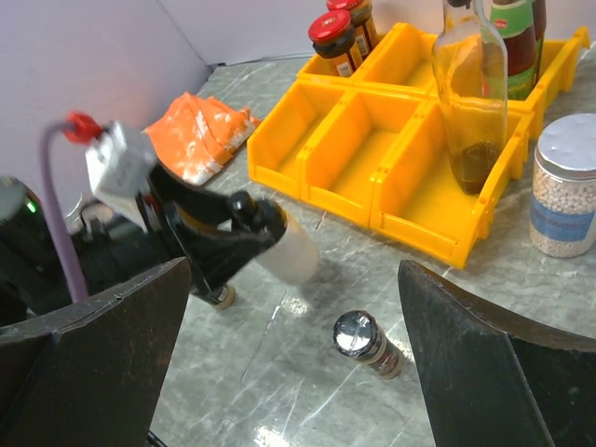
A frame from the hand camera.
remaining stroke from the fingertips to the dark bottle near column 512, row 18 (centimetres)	31.2
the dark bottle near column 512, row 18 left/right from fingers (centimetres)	right: 21.2
